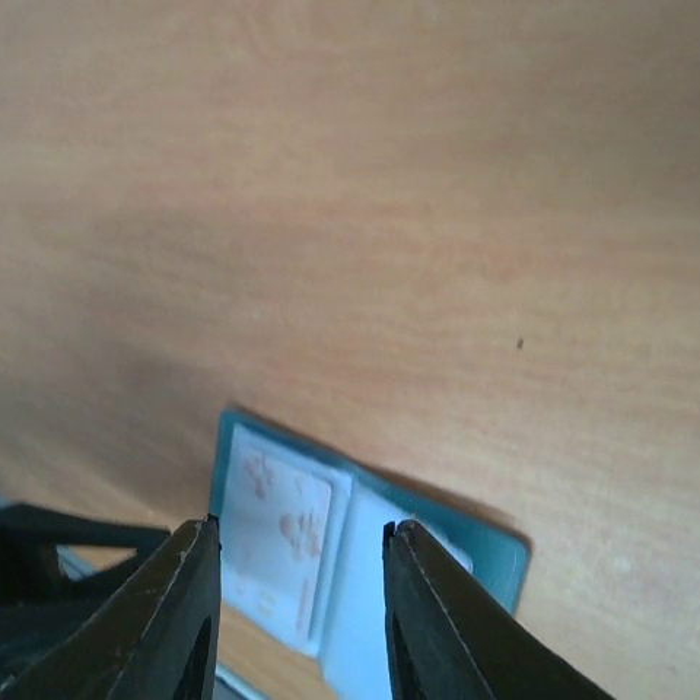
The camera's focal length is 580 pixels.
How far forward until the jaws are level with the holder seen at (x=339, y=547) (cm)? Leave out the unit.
11
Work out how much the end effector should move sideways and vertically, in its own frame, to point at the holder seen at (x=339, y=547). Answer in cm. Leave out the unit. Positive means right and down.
2, 12
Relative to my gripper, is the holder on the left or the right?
right
